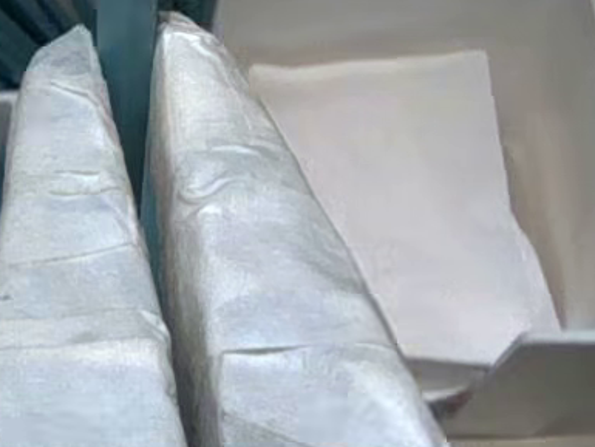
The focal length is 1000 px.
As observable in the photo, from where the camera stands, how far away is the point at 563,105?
1.561 ft

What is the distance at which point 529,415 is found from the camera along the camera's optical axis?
45.0 cm

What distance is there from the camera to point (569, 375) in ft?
1.321

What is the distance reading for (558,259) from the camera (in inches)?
18.22

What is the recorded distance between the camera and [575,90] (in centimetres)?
46.7

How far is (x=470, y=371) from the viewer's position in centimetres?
42.0

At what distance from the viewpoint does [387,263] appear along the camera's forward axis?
443 mm

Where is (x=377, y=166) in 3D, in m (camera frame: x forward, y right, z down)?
(0.474, 0.034, -0.027)

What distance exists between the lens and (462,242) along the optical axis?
46.1 cm

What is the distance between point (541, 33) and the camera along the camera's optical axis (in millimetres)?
482
